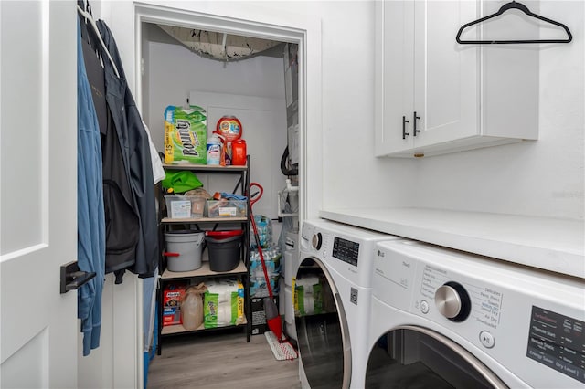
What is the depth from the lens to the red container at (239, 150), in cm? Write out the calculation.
Edges: (239, 138), (239, 166)
Actual span across the view ~ 22.0 cm
Span in pixels = 166 - 138 = 28 px
Focal length ~ 280 px
Depth = focal length * actual span / span in pixels = 280 * 22.0 / 28 = 220.0 cm
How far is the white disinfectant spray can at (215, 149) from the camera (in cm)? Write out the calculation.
Edges: (215, 133), (213, 165)
Actual span across the view ~ 25.1 cm
Span in pixels = sqrt((215 - 213)**2 + (165 - 133)**2) = 32 px
Depth = focal length * actual span / span in pixels = 280 * 25.1 / 32 = 219.6 cm
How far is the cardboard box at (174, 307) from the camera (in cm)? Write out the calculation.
Edges: (175, 283), (168, 325)
Actual span across the view ~ 32.4 cm
Span in pixels = sqrt((175 - 168)**2 + (325 - 283)**2) = 43 px
Depth = focal length * actual span / span in pixels = 280 * 32.4 / 43 = 211.0 cm
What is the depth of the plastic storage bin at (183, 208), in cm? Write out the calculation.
Edges: (165, 207), (205, 207)
Actual span across the view ~ 29.8 cm
Span in pixels = 205 - 165 = 40 px
Depth = focal length * actual span / span in pixels = 280 * 29.8 / 40 = 208.6 cm
